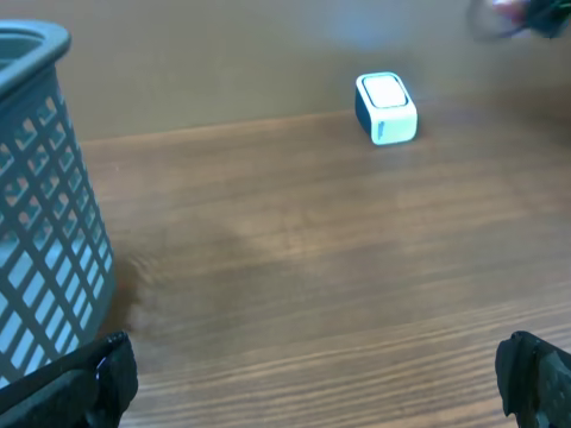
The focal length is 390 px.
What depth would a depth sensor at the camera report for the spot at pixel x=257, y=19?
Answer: 26.5in
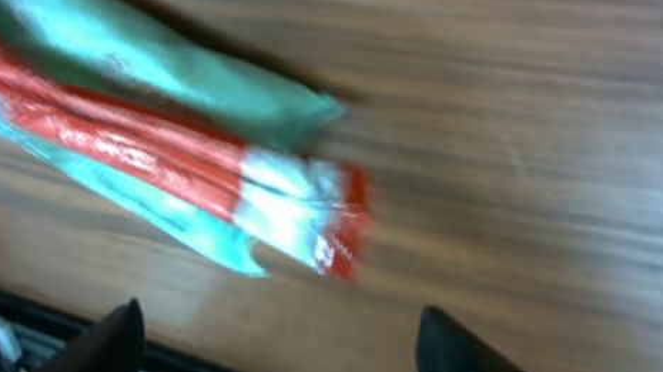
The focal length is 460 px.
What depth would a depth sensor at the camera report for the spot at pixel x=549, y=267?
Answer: 6.4in
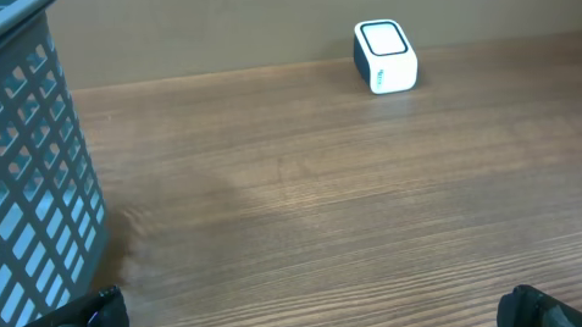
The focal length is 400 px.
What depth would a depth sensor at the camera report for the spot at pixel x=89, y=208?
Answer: 16.4in
